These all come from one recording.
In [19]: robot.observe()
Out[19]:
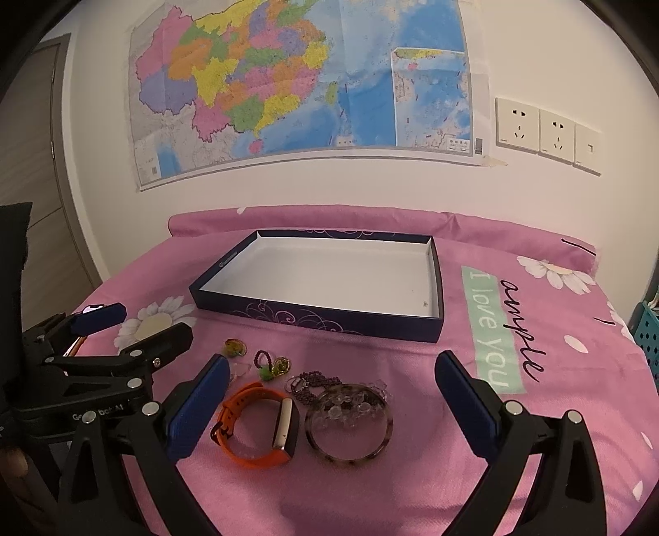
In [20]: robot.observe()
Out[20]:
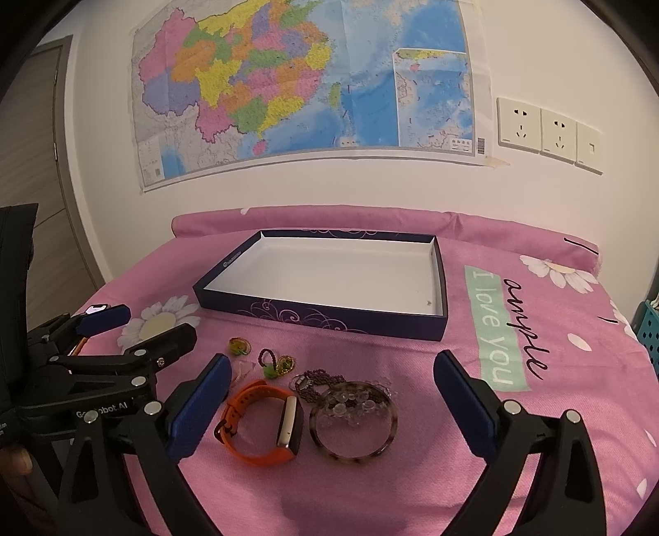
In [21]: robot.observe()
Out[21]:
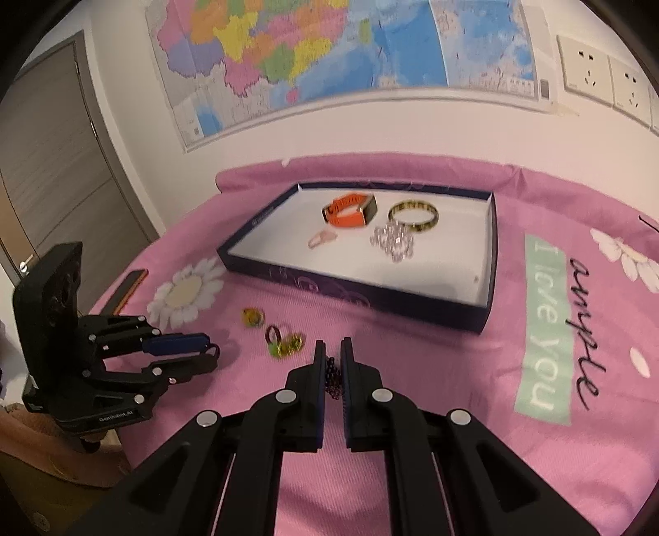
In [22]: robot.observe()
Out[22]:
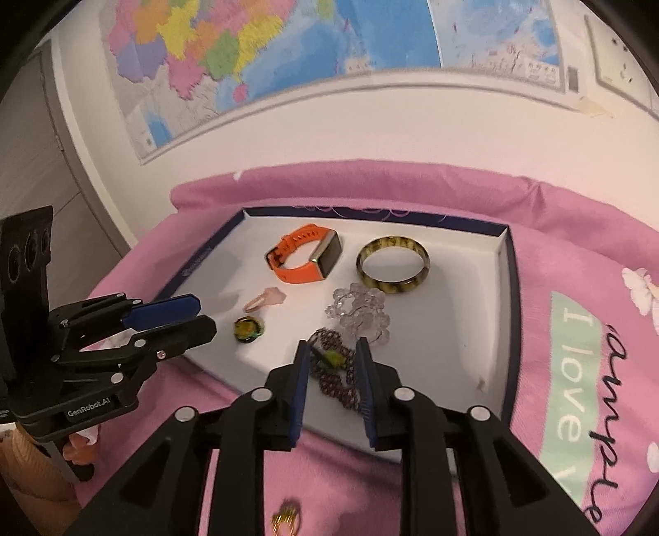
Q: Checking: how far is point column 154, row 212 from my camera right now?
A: ~72.1cm
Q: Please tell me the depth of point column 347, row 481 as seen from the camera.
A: ~10.8cm
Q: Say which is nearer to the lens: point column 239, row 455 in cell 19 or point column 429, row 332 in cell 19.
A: point column 239, row 455 in cell 19
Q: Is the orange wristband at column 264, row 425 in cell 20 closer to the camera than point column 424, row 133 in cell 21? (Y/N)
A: Y
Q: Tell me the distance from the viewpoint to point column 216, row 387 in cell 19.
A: ~8.8cm
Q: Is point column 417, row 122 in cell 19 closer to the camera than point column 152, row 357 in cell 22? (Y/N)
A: N
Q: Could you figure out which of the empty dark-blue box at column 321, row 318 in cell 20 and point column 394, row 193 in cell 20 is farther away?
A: point column 394, row 193 in cell 20
